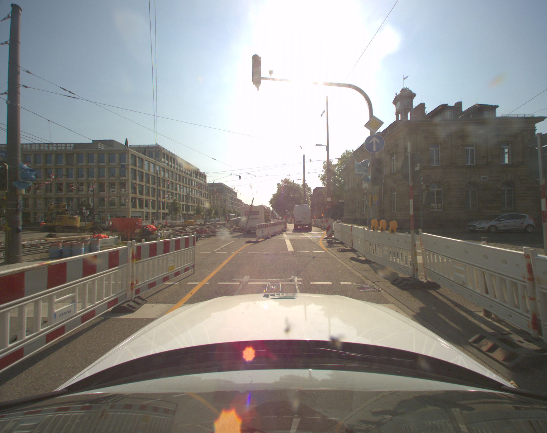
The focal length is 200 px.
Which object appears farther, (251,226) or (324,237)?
(251,226)

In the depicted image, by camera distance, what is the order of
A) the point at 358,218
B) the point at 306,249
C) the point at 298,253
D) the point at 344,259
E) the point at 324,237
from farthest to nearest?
1. the point at 358,218
2. the point at 324,237
3. the point at 306,249
4. the point at 298,253
5. the point at 344,259

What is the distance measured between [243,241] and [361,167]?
8.54m

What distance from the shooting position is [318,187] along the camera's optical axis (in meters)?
74.1

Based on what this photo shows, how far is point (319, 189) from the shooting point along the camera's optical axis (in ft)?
226

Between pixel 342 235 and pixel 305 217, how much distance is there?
11126 millimetres

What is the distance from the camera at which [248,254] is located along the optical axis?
27.3 ft

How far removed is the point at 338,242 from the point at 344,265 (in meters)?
4.53

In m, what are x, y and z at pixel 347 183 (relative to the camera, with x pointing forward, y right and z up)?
(39.30, 13.37, 5.95)

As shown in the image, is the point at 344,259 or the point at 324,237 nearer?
the point at 344,259

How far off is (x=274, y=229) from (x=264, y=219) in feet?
6.36

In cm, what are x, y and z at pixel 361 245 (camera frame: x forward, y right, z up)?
(744, 306, -109)

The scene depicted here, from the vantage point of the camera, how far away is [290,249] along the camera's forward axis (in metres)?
9.20

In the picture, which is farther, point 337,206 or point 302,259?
point 337,206

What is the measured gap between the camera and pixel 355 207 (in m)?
33.9

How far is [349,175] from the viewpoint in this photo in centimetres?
3713

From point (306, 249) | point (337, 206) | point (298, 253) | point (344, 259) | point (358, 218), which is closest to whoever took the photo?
point (344, 259)

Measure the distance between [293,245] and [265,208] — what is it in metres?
8.34

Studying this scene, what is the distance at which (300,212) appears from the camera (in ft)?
71.6

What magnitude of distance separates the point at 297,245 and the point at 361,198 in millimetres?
23985

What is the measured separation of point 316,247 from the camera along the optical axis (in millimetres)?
9652

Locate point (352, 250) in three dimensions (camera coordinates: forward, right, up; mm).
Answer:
(8361, 3064, -1421)

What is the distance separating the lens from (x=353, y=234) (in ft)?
27.4
